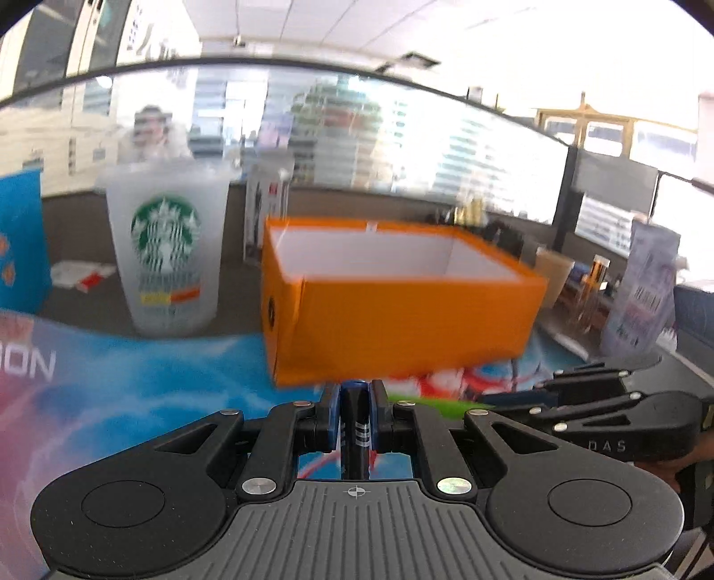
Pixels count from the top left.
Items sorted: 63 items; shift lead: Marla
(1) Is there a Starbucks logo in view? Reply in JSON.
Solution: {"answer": "yes"}
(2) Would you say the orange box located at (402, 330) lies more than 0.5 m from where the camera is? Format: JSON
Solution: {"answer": false}
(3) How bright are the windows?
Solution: They are very bright and look washed out.
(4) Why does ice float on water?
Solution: Ice floats because it is less dense than liquid water.
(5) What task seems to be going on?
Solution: Moving a pen, perhaps into a box
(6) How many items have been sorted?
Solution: 63 items have been sorted.
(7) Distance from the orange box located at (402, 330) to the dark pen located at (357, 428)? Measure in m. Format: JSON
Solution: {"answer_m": 0.171}
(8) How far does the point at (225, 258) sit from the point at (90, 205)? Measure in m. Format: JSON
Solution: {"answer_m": 0.278}
